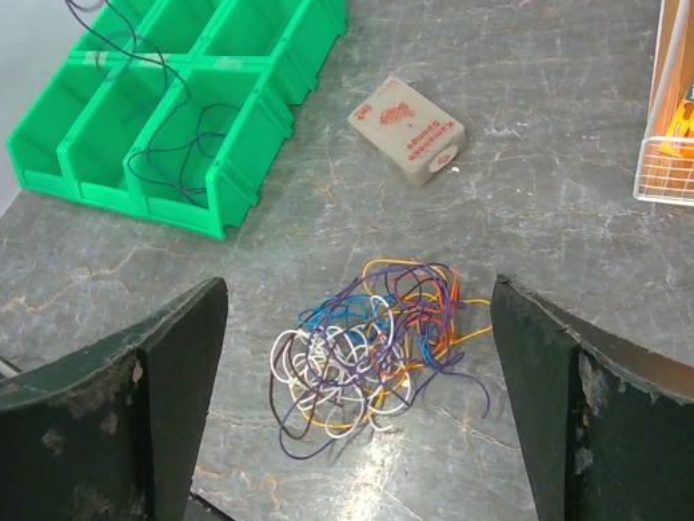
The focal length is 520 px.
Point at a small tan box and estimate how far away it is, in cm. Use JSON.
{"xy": [403, 126], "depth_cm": 50.5}
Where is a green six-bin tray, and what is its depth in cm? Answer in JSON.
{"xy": [116, 136], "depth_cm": 64.4}
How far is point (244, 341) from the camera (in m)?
0.484
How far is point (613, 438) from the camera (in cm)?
7.9
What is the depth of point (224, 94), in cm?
60.7
